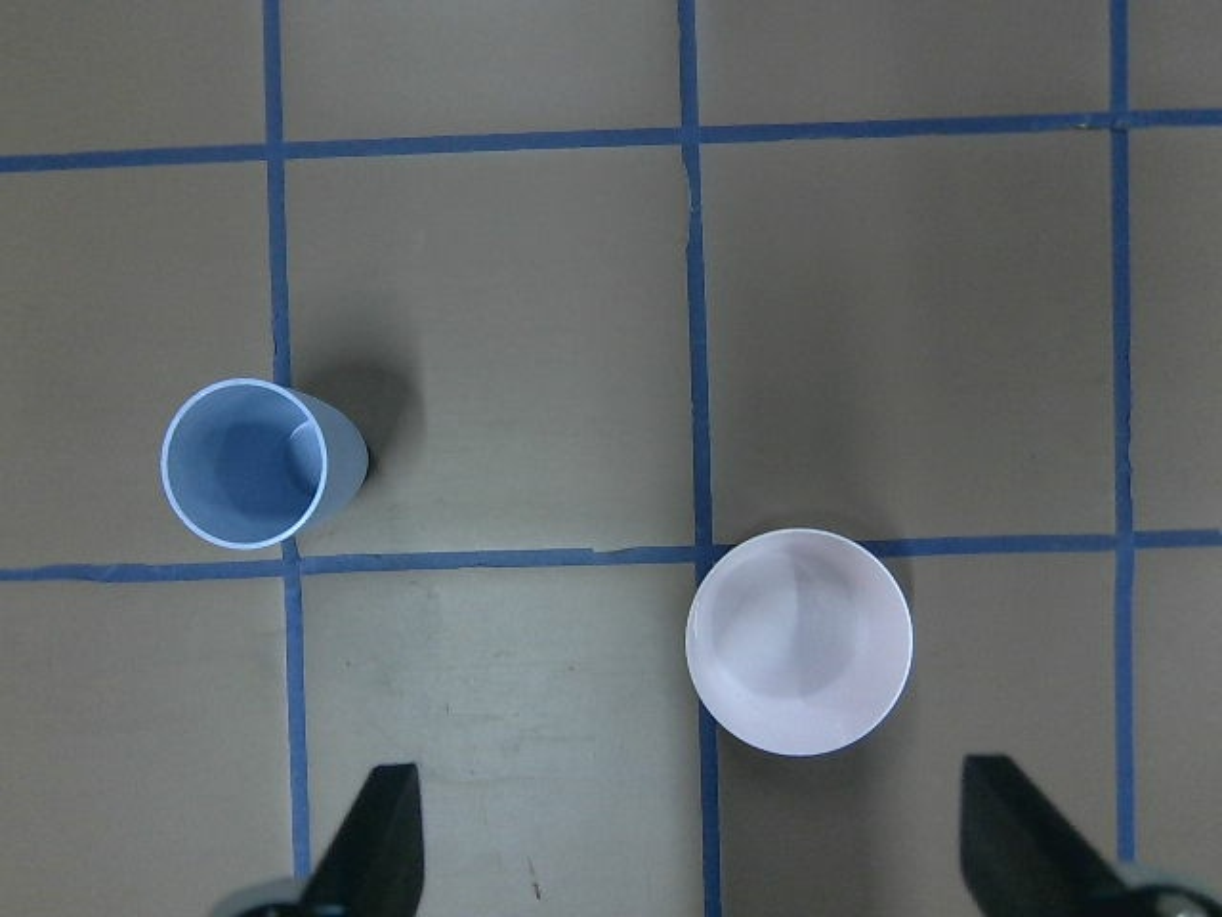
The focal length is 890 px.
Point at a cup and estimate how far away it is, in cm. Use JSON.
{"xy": [260, 459], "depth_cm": 49.6}
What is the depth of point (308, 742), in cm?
52.0
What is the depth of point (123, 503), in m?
0.519
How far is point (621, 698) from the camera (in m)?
0.515
